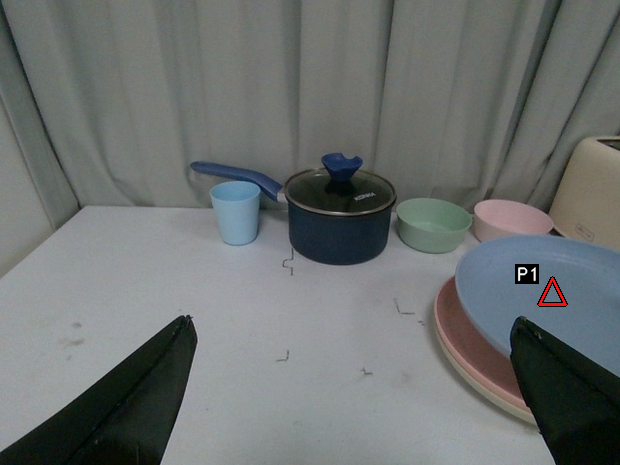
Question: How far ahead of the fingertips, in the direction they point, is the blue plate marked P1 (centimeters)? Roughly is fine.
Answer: 27 centimetres

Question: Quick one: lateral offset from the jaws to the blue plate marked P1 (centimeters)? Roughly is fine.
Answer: right 27 centimetres

